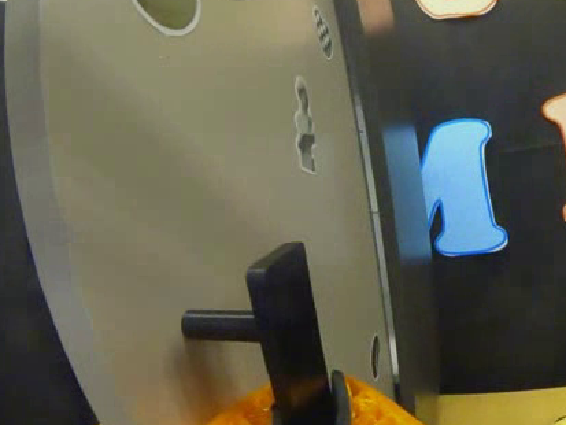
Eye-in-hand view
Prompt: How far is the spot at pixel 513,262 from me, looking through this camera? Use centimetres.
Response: approximately 80.3 cm

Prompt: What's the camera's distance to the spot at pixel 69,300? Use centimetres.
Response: approximately 9.3 cm

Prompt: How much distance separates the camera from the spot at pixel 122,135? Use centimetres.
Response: approximately 10.9 cm

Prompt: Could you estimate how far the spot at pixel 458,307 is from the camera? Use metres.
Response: approximately 0.847 m

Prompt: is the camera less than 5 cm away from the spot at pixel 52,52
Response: no

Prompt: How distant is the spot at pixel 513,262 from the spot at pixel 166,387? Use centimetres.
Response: approximately 85.7 cm

